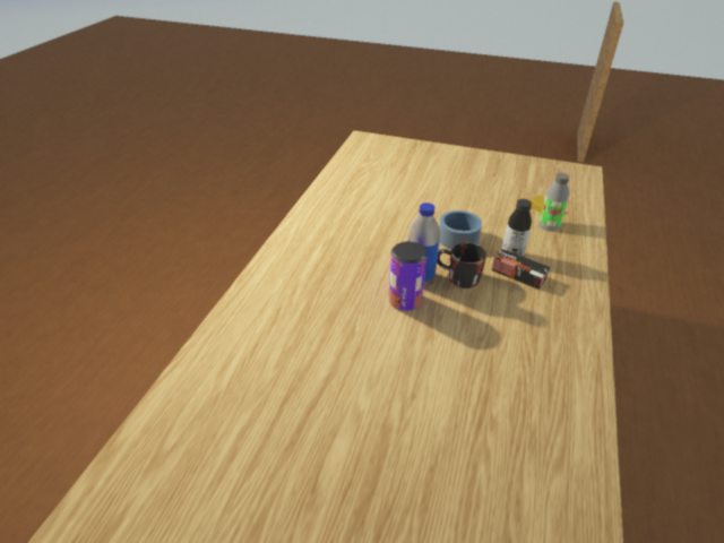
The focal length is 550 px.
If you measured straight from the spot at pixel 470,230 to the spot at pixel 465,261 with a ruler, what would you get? 14 centimeters
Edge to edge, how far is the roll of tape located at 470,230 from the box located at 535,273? 7 centimeters
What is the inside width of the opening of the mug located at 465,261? 7 centimeters
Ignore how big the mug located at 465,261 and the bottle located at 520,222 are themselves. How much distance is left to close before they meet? 8 centimeters
